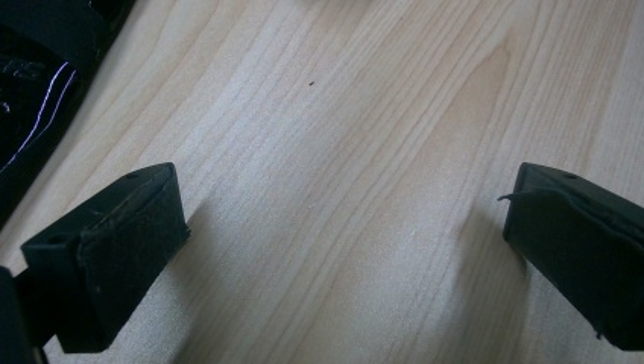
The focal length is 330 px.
Query: distance the spot at <119, 64> and the spot at <600, 76>
I need it in millimeters.
Result: 175 mm
Query: How far from the camera would you say the spot at <600, 76> is in millimeters?
Result: 119 mm
Query: Please report the distance between the lens and the spot at <505, 38>. I need it in millimeters.
Result: 126 mm
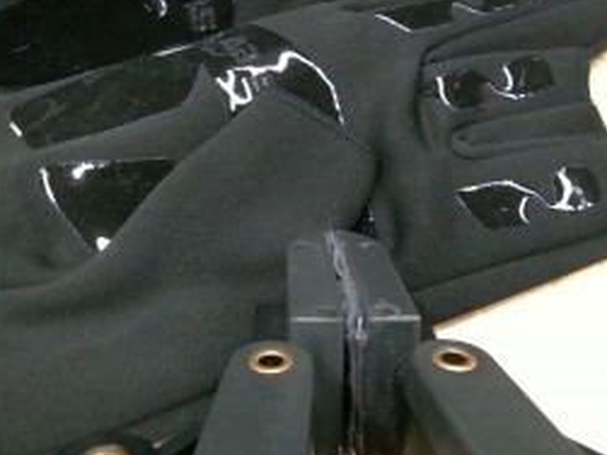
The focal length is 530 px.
Query: distance the spot at <349, 211> and the spot at <119, 277>
I need it in millimeters.
Result: 68 mm
Query: How far from the camera would you say the spot at <417, 180> is in millimeters?
Result: 163 mm
Query: Please report the distance between the lens and the spot at <119, 262>. I need it in millimeters.
Result: 132 mm
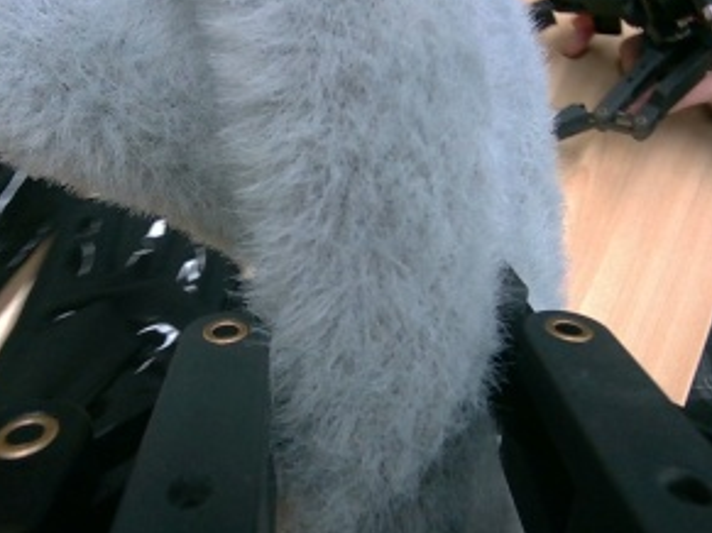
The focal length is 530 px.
Query: distance the spot at <94, 451> and the spot at <187, 128>
I need it in millimeters.
Result: 58 mm
Query: How far from the camera would you say the spot at <422, 152> is in millimeters?
Result: 79 mm
Query: Please report the distance between the lens and the spot at <187, 128>. I need it in millimeters.
Result: 95 mm
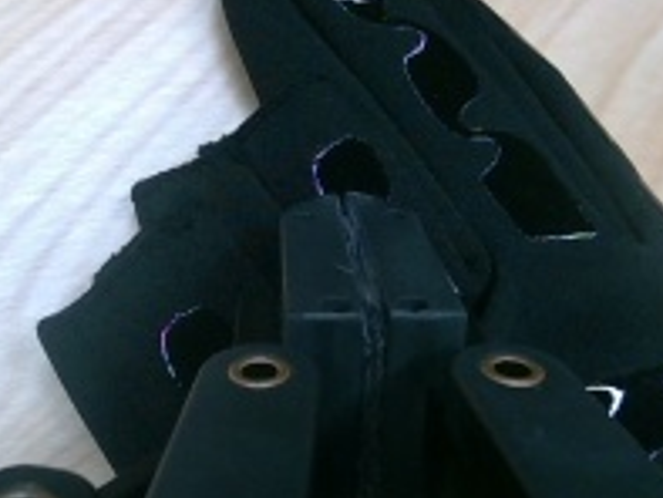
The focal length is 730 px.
Query: distance the spot at <509, 52> and the spot at <254, 385>
I need it in millimeters.
Result: 84 mm
Query: How far from the camera would you say the spot at <254, 385> is in millimeters?
Result: 74 mm
Query: Please report the distance between the lens and the spot at <560, 163>. I need it in millimeters.
Result: 117 mm
